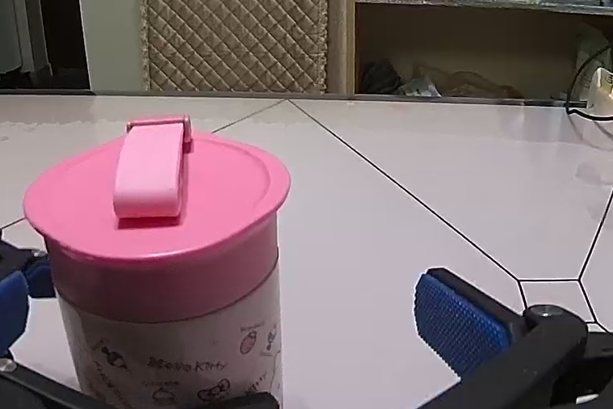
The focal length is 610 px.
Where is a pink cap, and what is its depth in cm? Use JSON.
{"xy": [157, 223], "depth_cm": 18.3}
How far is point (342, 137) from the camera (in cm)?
57.5
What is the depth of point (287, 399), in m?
0.28
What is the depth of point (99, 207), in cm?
19.4
